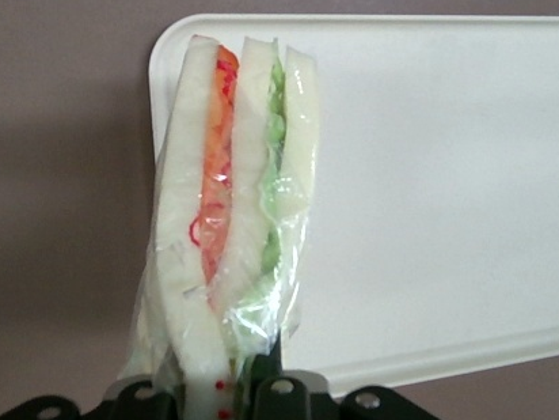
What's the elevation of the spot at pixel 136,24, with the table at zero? 0.0cm
